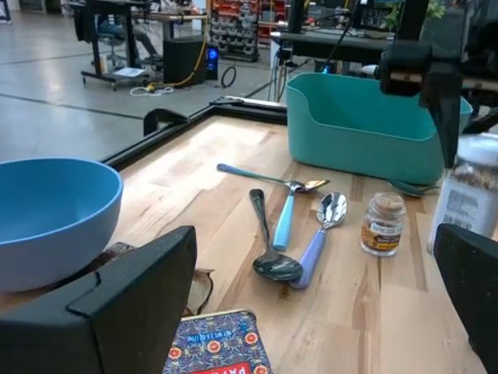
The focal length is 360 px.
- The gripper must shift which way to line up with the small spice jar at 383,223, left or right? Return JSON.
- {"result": "right"}
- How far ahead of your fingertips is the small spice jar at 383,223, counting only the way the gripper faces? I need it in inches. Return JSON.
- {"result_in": 8.8}
